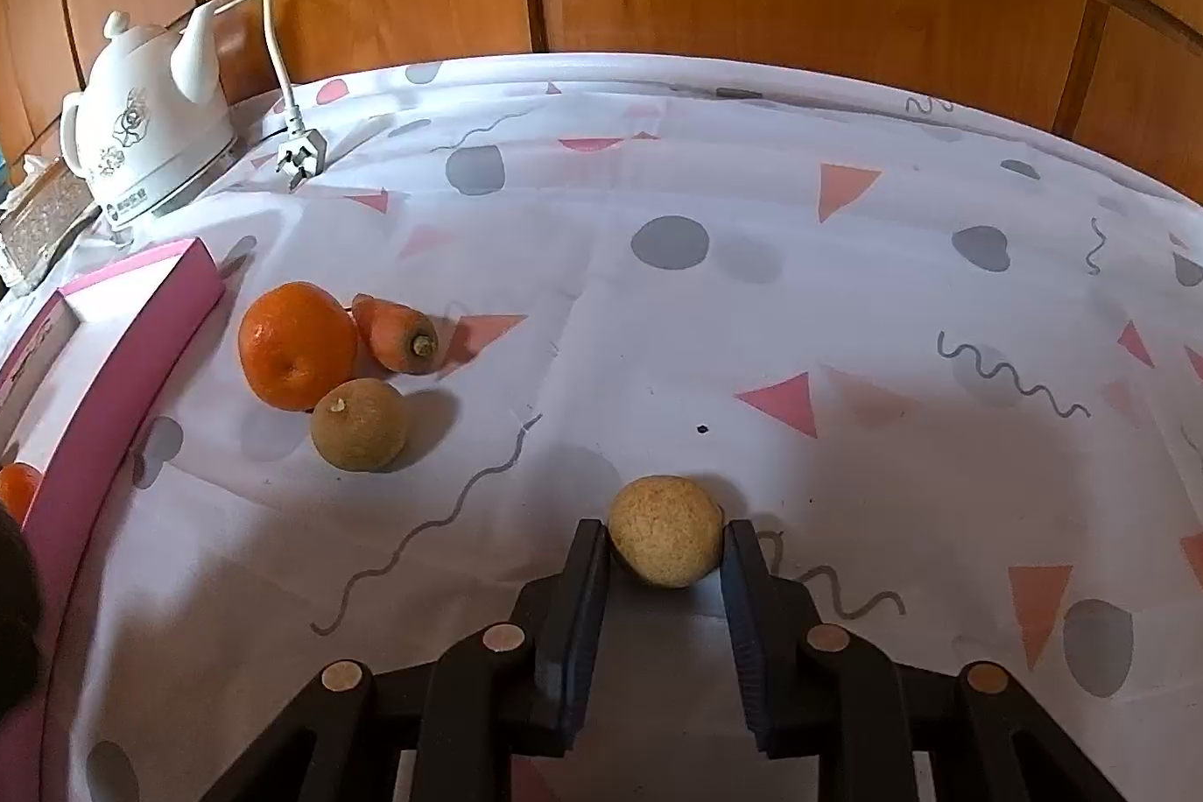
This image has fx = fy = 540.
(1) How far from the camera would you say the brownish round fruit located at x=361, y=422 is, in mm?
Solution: 124 millimeters
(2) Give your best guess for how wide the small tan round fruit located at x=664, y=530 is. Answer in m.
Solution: 0.023 meters
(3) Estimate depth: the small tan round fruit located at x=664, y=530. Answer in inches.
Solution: 4.3 inches
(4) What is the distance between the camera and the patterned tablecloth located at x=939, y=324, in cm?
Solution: 18.1 centimeters
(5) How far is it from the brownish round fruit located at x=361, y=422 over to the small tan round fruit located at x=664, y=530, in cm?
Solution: 8.3 centimeters
